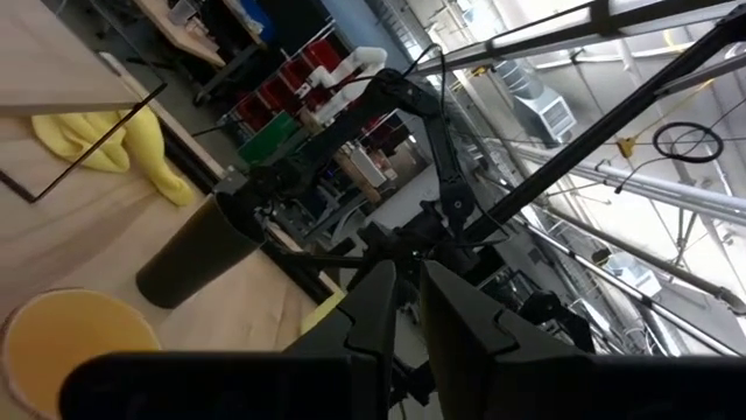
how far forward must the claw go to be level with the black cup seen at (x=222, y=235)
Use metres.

0.262 metres

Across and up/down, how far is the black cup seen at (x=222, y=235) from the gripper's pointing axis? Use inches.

left by 6.7 inches / down by 3.9 inches

